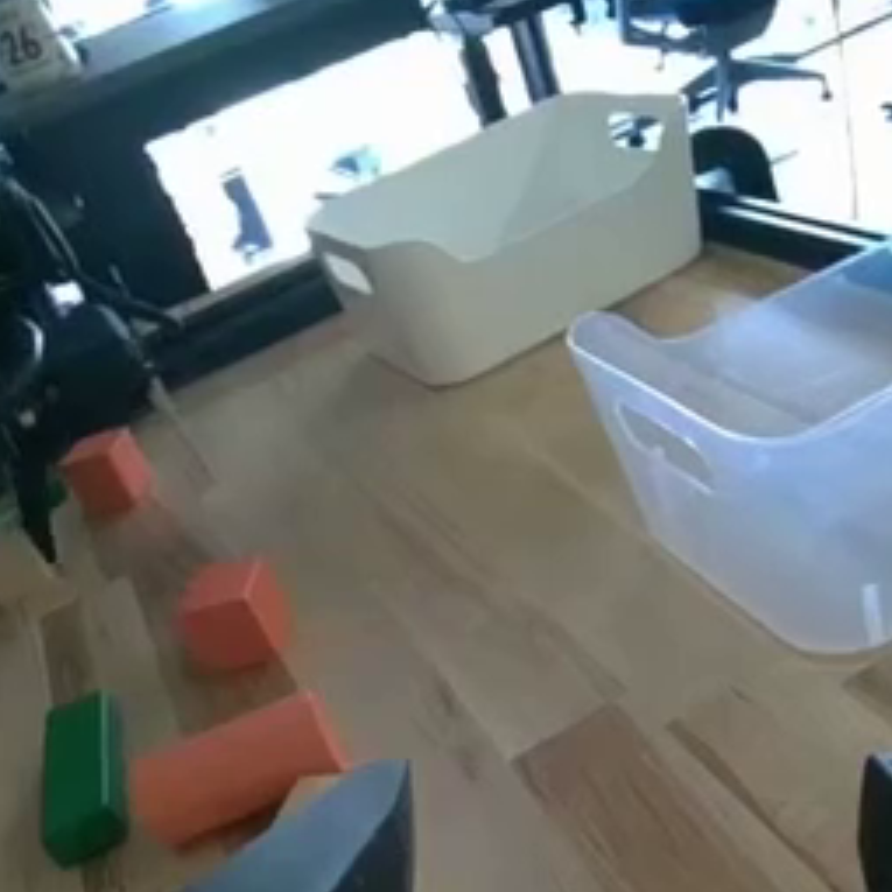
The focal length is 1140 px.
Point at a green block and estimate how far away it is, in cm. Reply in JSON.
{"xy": [82, 781], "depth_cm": 37.8}
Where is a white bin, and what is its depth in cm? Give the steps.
Pixel: (477, 292)
Opposite edges: (349, 313), (685, 158)
Size in pixels = √((685 − 349)² + (313 − 158)²) = 370 px
Actual size ≈ 20.1 cm
Distance from the camera = focal length × actual size ÷ size in pixels = 1140 × 20.1 ÷ 370 = 61.9 cm
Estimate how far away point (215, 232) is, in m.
1.116
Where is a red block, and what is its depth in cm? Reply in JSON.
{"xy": [106, 466], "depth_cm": 58.8}
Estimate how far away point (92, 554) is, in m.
0.564
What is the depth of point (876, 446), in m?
0.302
